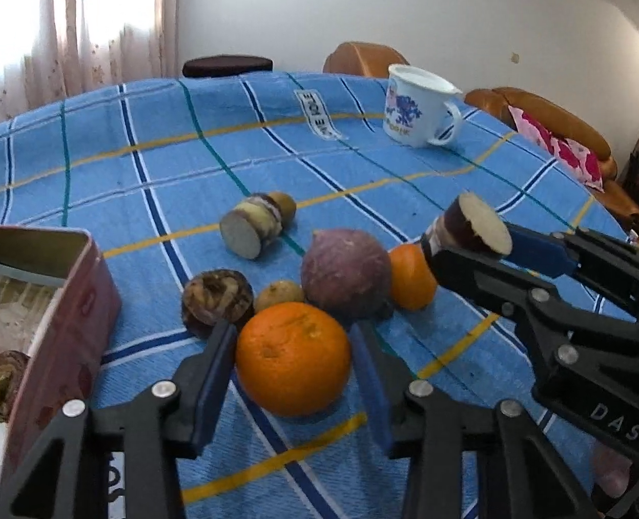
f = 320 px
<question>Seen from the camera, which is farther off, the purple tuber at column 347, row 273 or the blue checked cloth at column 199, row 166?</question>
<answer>blue checked cloth</answer>
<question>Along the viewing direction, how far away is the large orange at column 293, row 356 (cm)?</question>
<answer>10.4</answer>
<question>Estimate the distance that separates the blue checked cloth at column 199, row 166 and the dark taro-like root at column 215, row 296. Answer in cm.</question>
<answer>17.7</answer>
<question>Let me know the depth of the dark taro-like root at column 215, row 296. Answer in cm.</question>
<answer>14.5</answer>
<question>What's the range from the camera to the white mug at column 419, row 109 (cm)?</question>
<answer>35.8</answer>
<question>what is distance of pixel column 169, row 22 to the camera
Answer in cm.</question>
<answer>154.3</answer>
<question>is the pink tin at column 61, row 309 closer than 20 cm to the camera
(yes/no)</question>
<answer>yes</answer>
